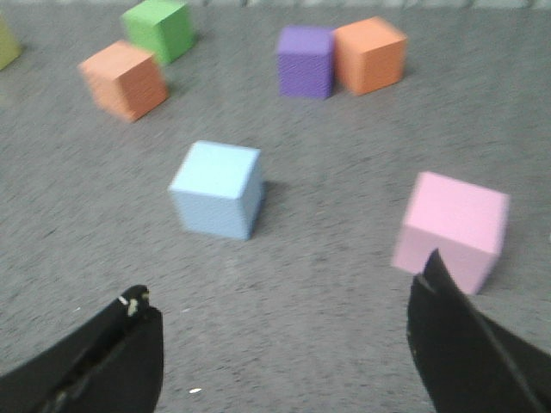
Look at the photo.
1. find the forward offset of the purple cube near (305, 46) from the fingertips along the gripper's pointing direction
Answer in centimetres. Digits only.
41.5
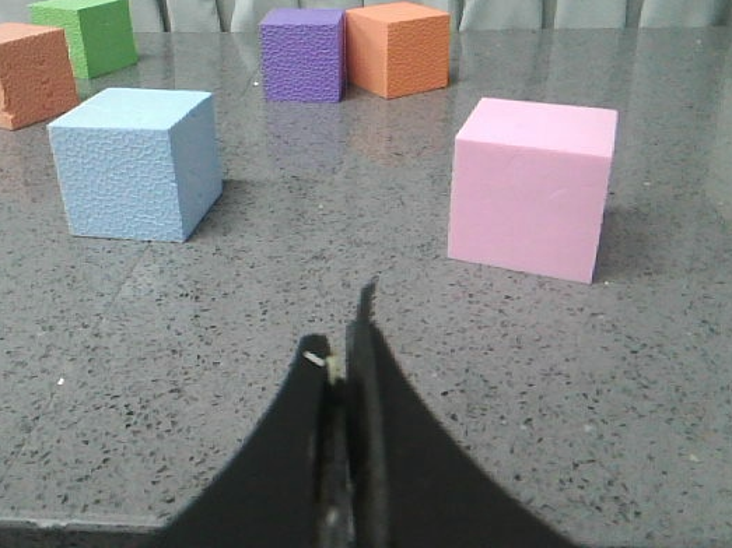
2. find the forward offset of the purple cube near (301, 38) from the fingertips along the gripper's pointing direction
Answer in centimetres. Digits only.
42.3
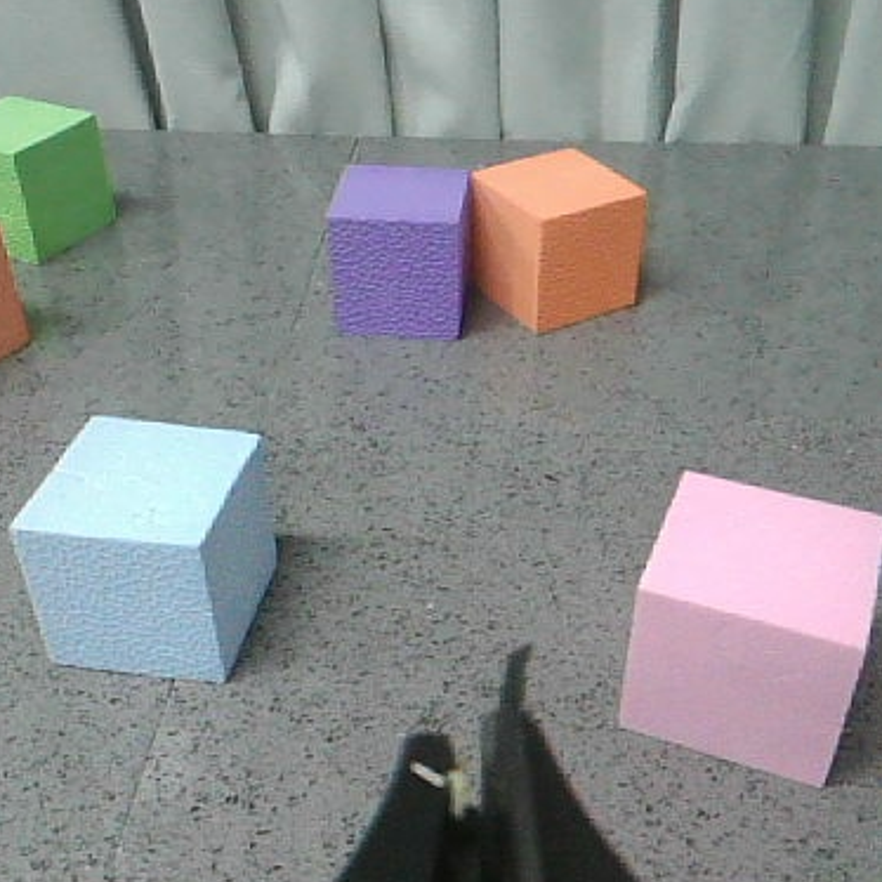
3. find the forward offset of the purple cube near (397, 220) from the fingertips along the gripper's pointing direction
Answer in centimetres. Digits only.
42.6
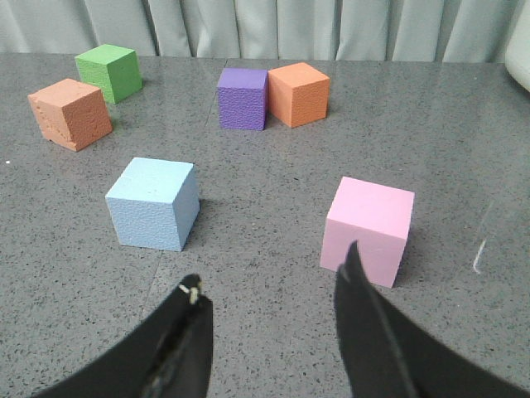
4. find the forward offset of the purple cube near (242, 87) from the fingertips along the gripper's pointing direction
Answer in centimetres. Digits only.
42.5
